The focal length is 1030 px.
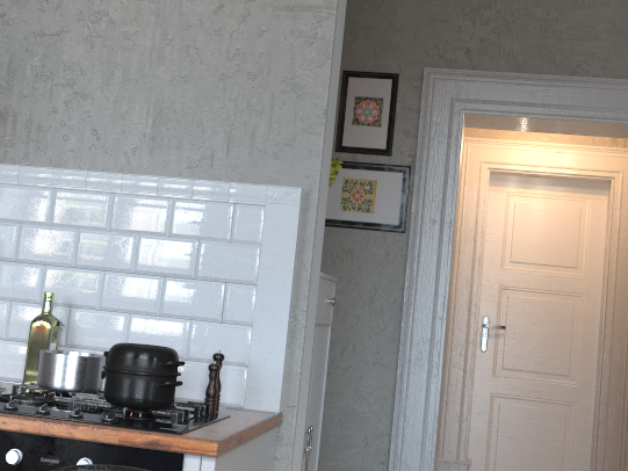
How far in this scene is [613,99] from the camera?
489cm

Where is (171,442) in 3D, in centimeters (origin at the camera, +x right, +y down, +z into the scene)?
(-32, 46, 229)

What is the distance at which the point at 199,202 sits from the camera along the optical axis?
309 cm

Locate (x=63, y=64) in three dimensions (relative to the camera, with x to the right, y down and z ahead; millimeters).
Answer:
(-797, -544, 3240)

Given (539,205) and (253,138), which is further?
(539,205)

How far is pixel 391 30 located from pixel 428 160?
27.1 inches

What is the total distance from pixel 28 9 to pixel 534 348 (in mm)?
4485

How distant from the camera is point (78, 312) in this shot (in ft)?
10.2

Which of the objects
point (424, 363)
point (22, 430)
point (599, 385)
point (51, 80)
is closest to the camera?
point (22, 430)

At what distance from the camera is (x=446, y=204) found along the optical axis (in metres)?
4.98

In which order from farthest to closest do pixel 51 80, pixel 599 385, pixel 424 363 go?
pixel 599 385 > pixel 424 363 > pixel 51 80

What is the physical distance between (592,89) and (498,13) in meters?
0.59

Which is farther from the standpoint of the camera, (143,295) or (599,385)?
(599,385)

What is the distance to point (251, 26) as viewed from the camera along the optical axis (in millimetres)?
3158

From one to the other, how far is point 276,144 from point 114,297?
2.21 ft

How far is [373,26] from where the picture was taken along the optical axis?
512cm

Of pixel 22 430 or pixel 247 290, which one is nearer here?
pixel 22 430

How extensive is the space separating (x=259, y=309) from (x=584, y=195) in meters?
4.30

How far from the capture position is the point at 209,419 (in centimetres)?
263

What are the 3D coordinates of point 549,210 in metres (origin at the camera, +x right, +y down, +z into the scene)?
(1.57, -0.17, 6.86)

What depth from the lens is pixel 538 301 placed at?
6.82 m

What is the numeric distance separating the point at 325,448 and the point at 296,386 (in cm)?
202

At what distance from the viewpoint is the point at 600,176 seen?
6673 millimetres
